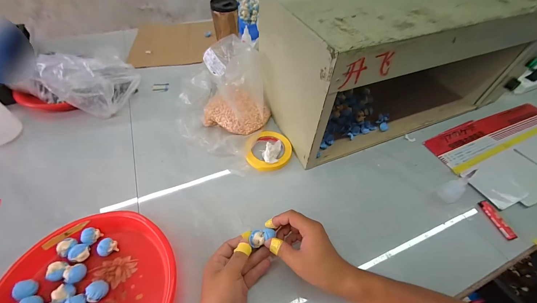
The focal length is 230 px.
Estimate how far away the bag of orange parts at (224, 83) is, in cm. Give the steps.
Opposite edges: (223, 38), (223, 137)
Physical span ≈ 25.1 cm
Span in pixels = 137 - 38 = 99 px
Distance from the camera = focal length * physical span / span in pixels = 230 * 25.1 / 99 = 58.3 cm
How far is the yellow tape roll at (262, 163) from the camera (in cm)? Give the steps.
Opposite edges: (244, 150), (292, 150)
Physical span ≈ 11.4 cm
Span in pixels = 292 - 244 = 48 px
Distance from the camera = focal length * physical span / span in pixels = 230 * 11.4 / 48 = 54.6 cm
